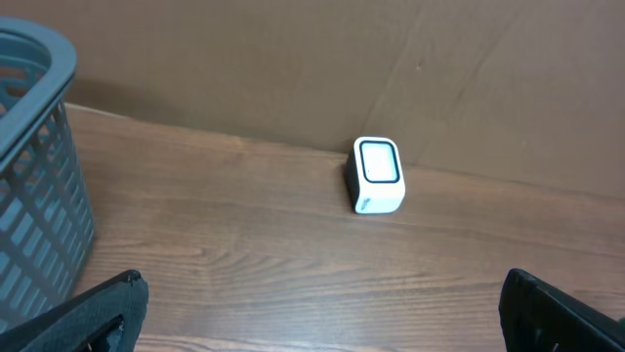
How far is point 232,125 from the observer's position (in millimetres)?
645

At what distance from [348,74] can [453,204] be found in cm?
34.6

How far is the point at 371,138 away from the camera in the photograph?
59.0 centimetres

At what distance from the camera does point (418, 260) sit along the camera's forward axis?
0.551 meters

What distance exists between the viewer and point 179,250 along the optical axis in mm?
468

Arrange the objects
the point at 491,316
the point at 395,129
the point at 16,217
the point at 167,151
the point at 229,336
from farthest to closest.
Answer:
the point at 395,129 → the point at 167,151 → the point at 491,316 → the point at 229,336 → the point at 16,217

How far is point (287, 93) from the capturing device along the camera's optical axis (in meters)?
0.581

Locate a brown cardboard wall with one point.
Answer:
(294, 68)

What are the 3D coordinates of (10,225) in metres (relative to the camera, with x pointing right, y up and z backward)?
(-0.236, -0.037, -0.244)

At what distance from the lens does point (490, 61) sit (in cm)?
52.0

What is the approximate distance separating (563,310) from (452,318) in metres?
0.495

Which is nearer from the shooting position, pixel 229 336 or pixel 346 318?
pixel 229 336

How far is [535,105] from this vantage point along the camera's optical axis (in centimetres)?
58.3

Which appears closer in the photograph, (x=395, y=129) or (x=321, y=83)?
(x=321, y=83)

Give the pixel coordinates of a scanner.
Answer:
[376, 176]

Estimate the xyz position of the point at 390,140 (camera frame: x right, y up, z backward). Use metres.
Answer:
(0.143, 0.070, -0.599)

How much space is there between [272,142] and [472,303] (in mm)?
466

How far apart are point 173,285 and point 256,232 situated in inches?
5.58

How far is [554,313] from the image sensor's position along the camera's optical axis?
0.239 ft
